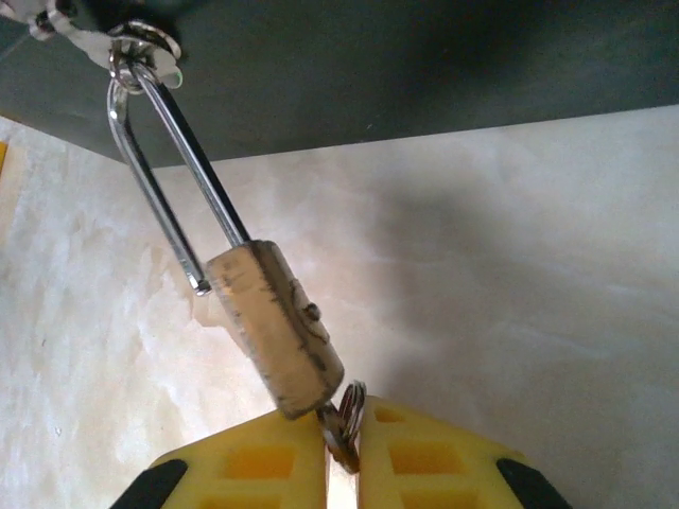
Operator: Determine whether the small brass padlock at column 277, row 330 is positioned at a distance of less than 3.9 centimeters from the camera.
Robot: No
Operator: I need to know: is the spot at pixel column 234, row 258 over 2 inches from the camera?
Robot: Yes
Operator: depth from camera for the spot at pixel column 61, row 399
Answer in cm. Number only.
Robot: 20.3
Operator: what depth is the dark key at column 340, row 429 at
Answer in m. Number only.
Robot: 0.077
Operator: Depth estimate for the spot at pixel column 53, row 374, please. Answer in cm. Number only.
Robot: 21.4
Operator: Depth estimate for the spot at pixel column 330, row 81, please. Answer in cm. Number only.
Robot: 9.1
